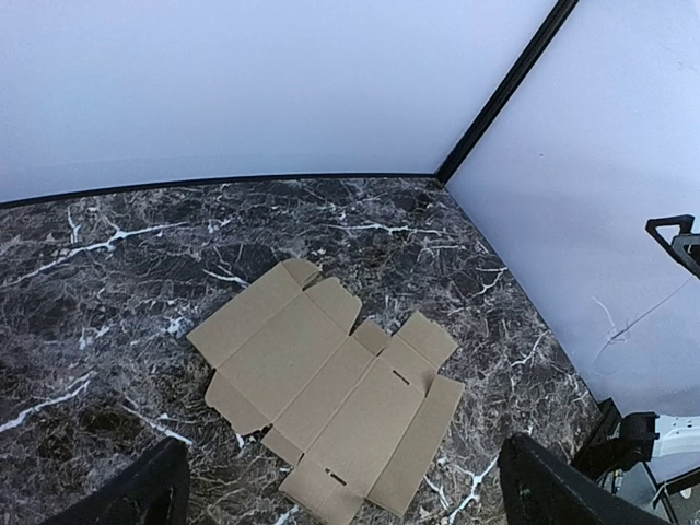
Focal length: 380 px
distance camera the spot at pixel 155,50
38.9 cm
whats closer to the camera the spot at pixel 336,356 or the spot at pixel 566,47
The spot at pixel 336,356
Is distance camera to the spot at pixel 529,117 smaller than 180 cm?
Yes
